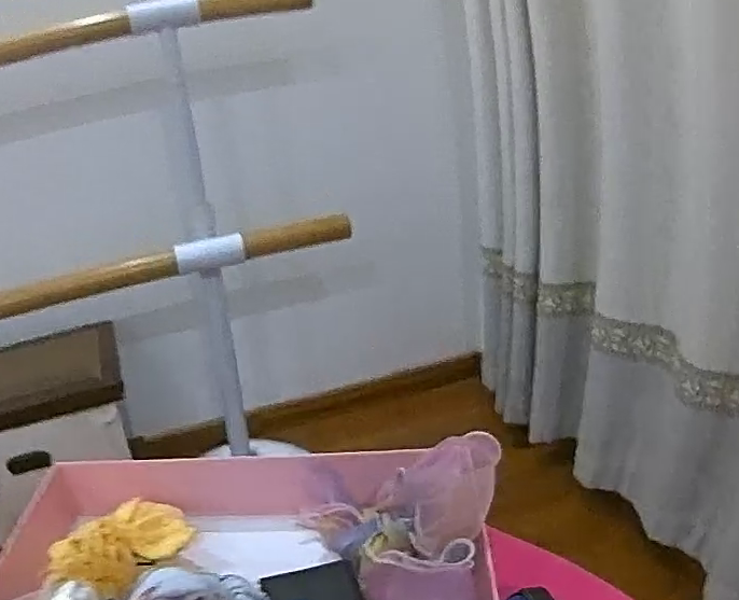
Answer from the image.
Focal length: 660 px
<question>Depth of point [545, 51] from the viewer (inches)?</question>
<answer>Approximately 48.3 in.</answer>
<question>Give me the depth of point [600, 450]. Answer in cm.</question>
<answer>Approximately 139.5 cm.</answer>
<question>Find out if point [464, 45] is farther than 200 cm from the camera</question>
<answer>No.</answer>
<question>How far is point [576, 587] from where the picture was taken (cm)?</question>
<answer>Approximately 36.1 cm.</answer>
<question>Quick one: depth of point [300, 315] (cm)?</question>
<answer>Approximately 174.7 cm.</answer>
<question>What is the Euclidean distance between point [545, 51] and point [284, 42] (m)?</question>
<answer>Approximately 0.605 m.</answer>
